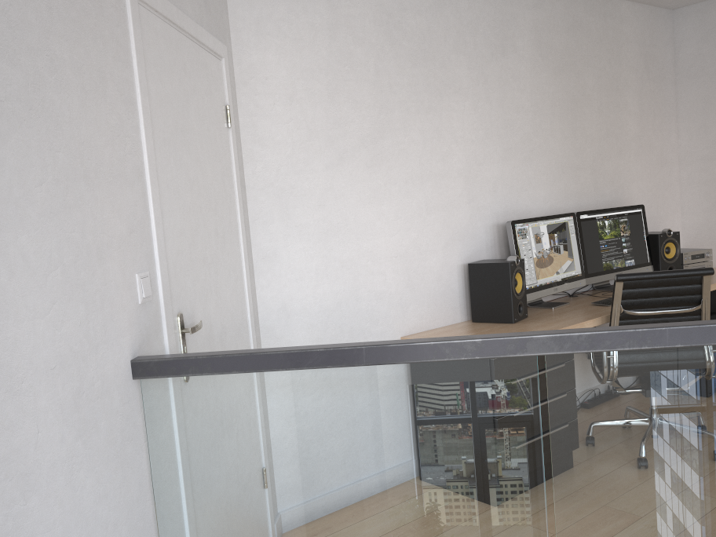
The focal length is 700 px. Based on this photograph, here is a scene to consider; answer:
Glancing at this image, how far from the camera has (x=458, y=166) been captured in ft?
12.6

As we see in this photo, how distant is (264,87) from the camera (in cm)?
306

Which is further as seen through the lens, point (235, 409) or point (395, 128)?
point (395, 128)

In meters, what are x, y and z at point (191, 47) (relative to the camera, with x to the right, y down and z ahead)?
(-0.58, -0.77, 2.41)

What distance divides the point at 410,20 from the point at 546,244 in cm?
150

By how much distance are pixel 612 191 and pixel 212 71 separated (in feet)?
10.5

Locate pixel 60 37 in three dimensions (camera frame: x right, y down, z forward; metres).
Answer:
(-0.65, -0.51, 1.51)

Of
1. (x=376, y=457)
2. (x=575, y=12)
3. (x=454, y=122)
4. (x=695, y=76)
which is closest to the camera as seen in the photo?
(x=376, y=457)

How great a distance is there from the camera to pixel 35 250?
135cm

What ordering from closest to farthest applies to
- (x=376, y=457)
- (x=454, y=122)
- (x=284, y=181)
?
(x=376, y=457) < (x=284, y=181) < (x=454, y=122)

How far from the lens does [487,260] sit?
391cm

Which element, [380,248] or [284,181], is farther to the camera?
[380,248]

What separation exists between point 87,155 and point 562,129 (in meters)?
3.50

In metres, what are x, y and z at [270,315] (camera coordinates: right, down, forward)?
(-0.39, 0.21, 3.09)

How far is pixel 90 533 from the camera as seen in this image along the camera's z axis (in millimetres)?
1476

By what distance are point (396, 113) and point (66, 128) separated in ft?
7.42

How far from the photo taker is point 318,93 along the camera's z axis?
3.24 metres

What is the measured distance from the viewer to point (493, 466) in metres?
1.70

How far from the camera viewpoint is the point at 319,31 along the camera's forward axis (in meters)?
3.24

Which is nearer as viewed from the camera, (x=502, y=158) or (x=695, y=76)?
(x=502, y=158)

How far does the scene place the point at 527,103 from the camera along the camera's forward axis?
422cm

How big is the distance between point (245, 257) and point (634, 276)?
1915 mm

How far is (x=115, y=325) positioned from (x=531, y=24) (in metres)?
3.44
